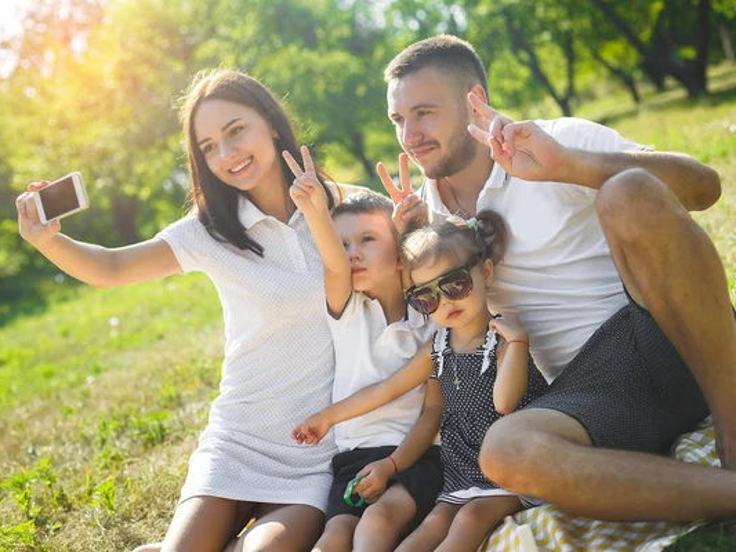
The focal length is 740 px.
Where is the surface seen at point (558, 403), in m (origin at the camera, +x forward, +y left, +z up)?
(3.00, -0.77, -0.51)

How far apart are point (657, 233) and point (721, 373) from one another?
0.59 m

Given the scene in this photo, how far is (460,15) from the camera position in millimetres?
33015

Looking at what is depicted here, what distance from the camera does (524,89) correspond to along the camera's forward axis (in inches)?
1471

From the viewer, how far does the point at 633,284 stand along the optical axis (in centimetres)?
313

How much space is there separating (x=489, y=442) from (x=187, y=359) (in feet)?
17.1

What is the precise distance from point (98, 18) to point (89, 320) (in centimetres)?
1861

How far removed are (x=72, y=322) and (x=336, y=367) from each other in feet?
35.9

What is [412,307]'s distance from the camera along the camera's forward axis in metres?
3.64

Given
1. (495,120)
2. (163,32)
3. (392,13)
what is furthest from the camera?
(392,13)

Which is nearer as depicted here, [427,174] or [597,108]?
[427,174]

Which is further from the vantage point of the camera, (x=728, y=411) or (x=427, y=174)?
(x=427, y=174)

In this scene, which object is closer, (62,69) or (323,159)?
(323,159)

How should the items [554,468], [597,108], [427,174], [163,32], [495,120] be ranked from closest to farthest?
[554,468] → [495,120] → [427,174] → [163,32] → [597,108]

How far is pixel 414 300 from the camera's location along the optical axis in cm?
351

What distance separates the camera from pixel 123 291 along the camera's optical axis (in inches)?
618

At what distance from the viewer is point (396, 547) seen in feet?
10.1

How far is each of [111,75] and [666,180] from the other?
79.6 feet

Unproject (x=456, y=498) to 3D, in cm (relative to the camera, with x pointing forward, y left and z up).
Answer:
(320, -38, -96)

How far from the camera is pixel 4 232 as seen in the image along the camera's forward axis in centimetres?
3232

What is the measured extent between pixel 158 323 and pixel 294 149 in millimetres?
7058

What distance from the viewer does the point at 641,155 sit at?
3191mm

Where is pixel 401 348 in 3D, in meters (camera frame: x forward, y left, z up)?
(3.78, -0.17, -0.37)
